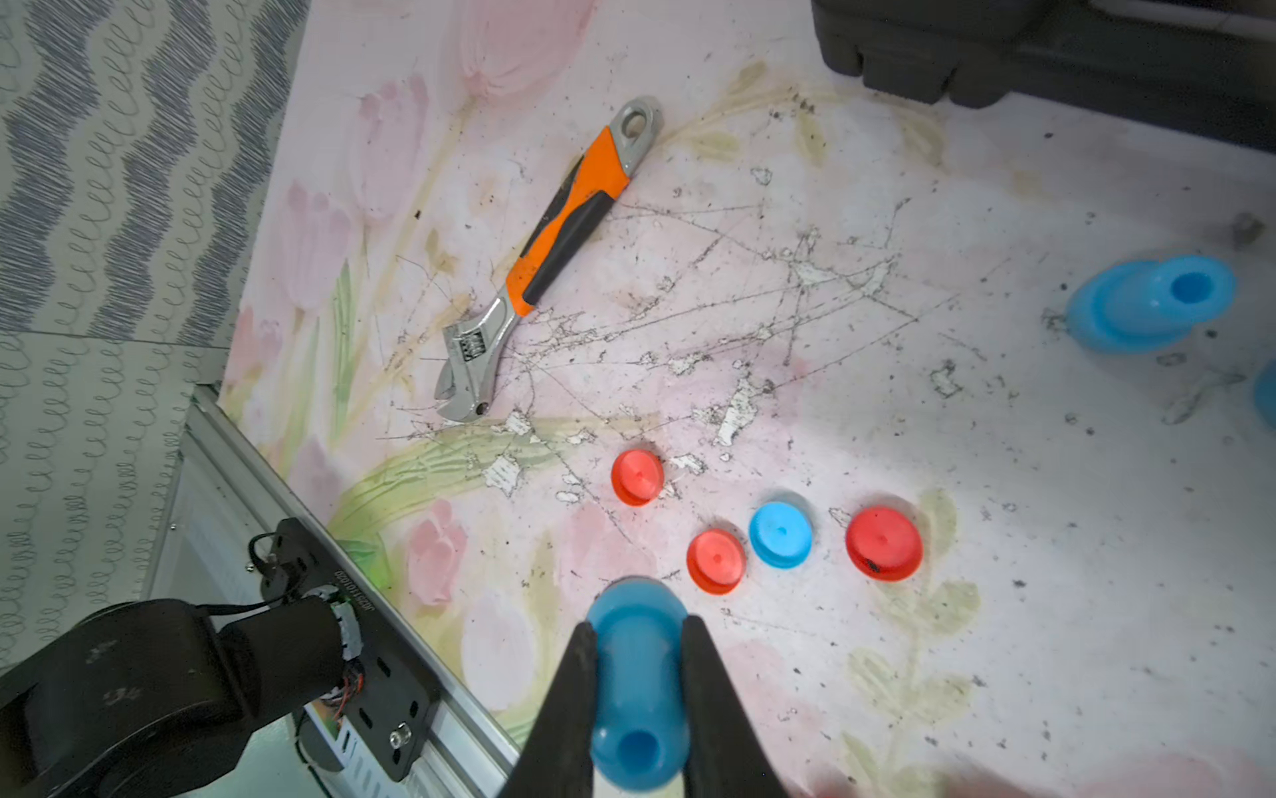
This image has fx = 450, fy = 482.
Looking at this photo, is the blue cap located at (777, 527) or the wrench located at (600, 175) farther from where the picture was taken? wrench
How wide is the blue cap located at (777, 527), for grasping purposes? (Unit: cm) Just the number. 2.6
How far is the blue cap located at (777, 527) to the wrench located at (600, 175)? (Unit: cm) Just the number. 17.9
